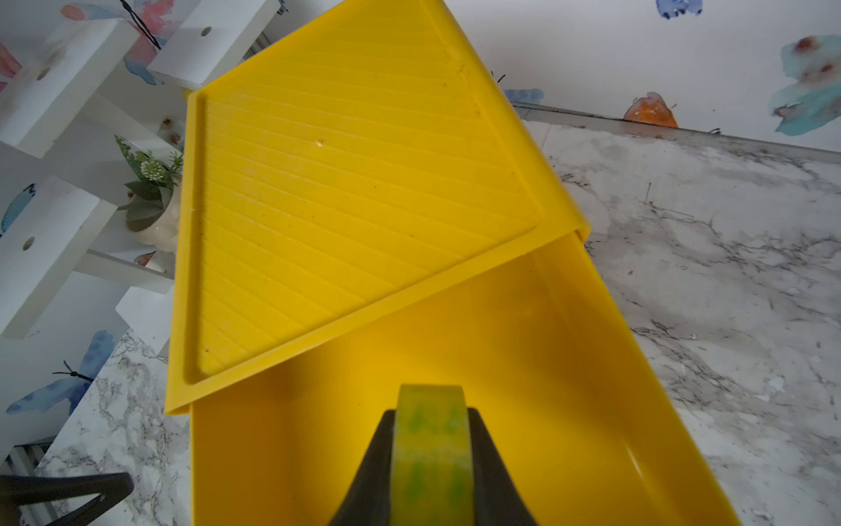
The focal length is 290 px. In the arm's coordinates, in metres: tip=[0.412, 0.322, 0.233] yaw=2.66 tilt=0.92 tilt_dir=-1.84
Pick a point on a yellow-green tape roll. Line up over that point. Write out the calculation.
Yellow-green tape roll: at (430, 459)
Where the gripper would land: (424, 429)
Error right in the picture ≈ 0.009 m
Error up in the picture ≈ -0.003 m
Picture right, in the arm's axes = (cos(yaw), sin(yaw)) = (cos(2.66), sin(2.66)) = (-0.886, 0.463)
Picture up, in the arm's axes = (-sin(yaw), cos(yaw)) = (-0.463, -0.886)
Move = error right × picture right + error up × picture up = 0.009 × (-0.886, 0.463) + (-0.003) × (-0.463, -0.886) = (-0.007, 0.007) m
Target = tip + move = (0.412, 0.322) + (-0.007, 0.007) = (0.405, 0.329) m
Distance to move = √((-0.007)² + 0.007²) = 0.010 m
Lined up before the move (within 0.02 m)? 0.010 < 0.02, so yes
